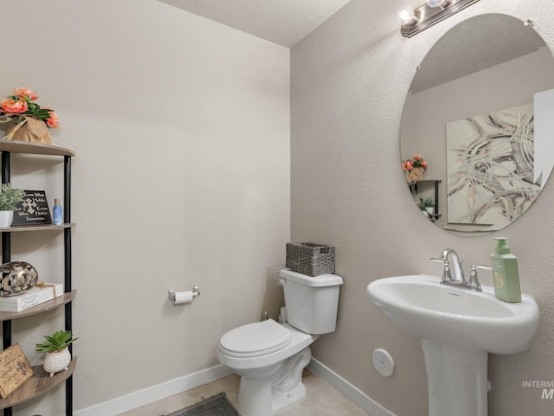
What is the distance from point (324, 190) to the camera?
2077 mm

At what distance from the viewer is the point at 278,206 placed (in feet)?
7.76

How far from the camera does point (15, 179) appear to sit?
1.53 metres

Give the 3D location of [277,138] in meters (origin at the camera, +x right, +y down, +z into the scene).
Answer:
(0.01, -0.56, 2.37)

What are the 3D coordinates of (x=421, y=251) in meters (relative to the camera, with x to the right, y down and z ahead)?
(0.74, 0.22, 1.48)

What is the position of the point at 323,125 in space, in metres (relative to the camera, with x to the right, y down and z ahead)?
(0.34, -0.59, 2.08)

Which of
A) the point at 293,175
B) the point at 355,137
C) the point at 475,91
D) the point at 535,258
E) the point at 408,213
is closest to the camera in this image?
the point at 535,258

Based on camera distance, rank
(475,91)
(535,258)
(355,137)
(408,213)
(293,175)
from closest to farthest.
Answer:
(535,258), (475,91), (408,213), (355,137), (293,175)

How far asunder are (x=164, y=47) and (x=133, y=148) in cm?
70

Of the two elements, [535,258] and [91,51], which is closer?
[535,258]

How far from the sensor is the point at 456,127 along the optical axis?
1360mm

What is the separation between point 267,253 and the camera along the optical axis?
7.56ft

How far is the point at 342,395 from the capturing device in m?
1.90

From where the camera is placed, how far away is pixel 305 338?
1.85 meters

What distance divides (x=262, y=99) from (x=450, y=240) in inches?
64.9

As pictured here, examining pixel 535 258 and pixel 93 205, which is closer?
pixel 535 258

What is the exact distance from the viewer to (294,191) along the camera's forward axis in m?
2.38

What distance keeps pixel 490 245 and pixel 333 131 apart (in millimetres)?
1163

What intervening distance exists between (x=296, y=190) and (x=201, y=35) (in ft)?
4.26

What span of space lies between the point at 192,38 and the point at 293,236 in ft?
5.29

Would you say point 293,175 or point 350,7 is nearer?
point 350,7

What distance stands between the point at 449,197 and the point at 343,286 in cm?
88

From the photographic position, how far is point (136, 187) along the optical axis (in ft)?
6.00
